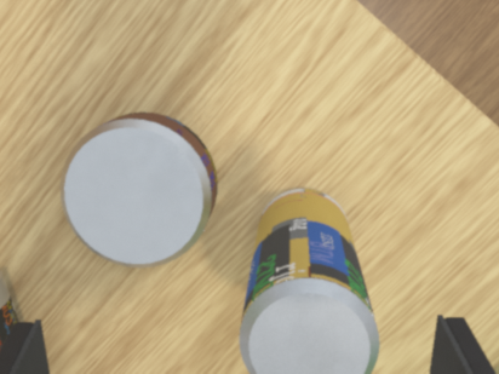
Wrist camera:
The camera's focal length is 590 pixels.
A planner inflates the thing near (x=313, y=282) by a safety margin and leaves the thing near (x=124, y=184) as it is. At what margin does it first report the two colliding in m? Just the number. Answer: 0.03
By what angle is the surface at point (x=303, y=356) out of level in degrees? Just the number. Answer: 0
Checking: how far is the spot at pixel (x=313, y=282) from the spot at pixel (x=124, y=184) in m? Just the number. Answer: 0.14
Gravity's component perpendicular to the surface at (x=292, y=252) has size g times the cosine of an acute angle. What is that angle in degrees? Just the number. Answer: 90
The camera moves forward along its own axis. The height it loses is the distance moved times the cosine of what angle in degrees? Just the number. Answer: 16
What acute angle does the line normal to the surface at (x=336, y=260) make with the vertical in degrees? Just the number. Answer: 90
